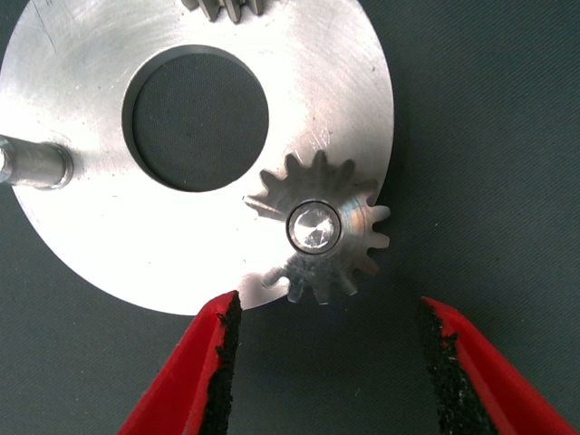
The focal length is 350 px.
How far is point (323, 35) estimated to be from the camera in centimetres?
11.6

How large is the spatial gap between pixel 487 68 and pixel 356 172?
0.206 ft

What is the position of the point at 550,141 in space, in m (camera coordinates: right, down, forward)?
(0.093, -0.029, 0.128)

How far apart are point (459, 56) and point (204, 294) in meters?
0.125

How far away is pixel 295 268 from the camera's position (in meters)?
0.096

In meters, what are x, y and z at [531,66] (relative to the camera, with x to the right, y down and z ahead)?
(0.085, -0.056, 0.126)

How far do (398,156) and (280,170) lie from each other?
0.044 meters

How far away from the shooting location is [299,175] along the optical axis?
0.098 meters

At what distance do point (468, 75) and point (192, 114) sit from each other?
0.329 ft

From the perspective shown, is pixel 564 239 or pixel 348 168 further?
pixel 564 239

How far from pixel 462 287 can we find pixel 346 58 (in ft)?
0.302

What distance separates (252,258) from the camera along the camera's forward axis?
122 millimetres

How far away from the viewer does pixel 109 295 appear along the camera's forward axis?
129 mm

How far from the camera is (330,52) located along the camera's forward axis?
0.117 m

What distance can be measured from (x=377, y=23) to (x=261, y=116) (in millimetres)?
54

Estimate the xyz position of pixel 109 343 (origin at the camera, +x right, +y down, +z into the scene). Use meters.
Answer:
(-0.069, 0.046, 0.129)

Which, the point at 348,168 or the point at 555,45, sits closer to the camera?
the point at 348,168

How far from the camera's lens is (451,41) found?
12.6 centimetres

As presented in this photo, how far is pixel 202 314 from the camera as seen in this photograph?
0.260ft

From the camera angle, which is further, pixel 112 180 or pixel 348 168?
pixel 112 180

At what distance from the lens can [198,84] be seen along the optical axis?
0.413 feet
